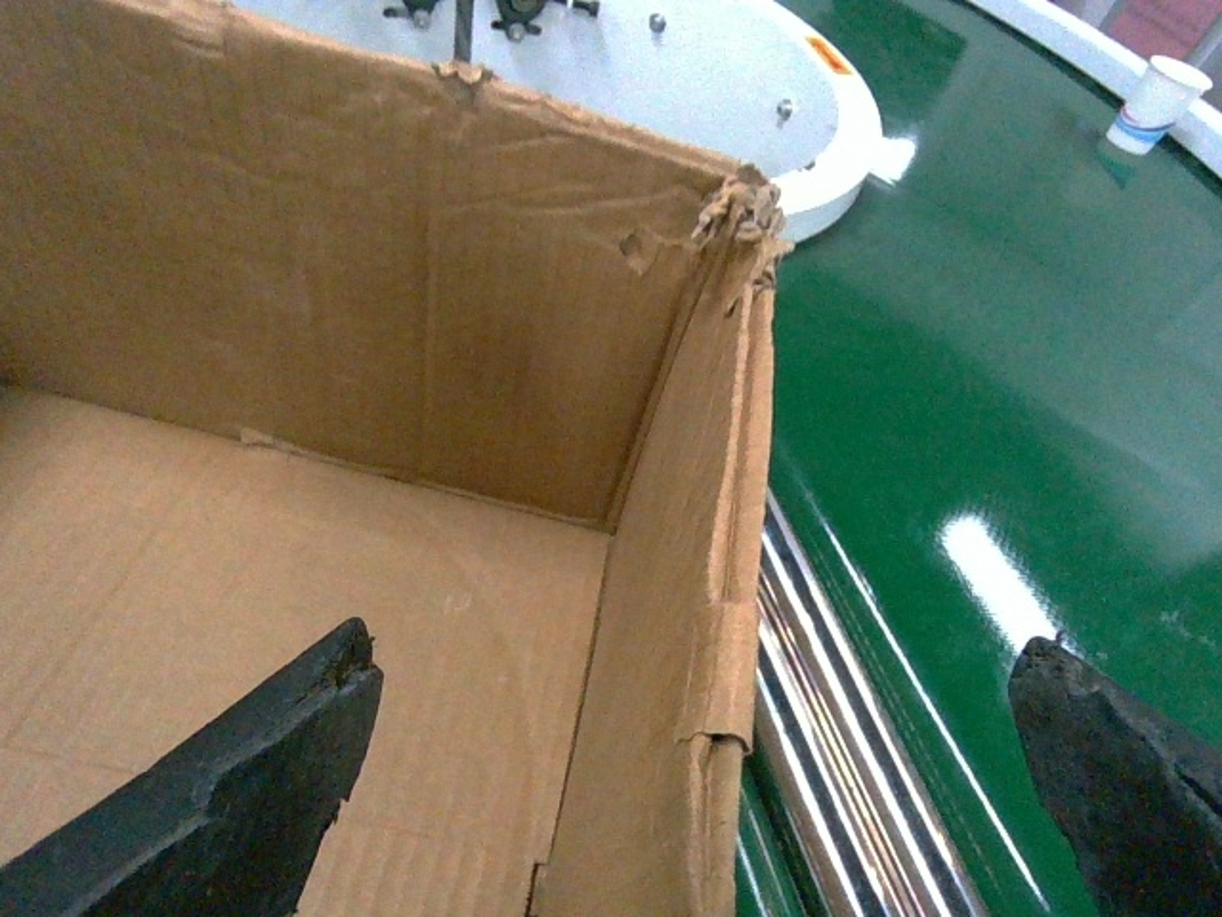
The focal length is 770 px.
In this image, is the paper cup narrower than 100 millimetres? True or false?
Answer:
True.
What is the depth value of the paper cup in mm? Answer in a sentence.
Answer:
Seen from the camera, the paper cup lies at a depth of 899 millimetres.
